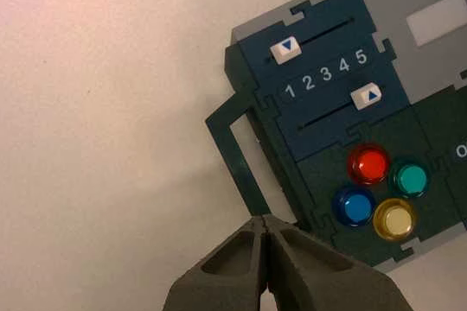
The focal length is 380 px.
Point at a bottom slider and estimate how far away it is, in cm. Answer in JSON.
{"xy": [366, 97], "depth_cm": 26.7}
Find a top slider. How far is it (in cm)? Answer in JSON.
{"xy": [286, 50], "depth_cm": 26.1}
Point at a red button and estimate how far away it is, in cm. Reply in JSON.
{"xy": [370, 164], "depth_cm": 27.4}
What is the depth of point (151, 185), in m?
0.361
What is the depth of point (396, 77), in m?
0.282
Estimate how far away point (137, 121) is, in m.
0.358
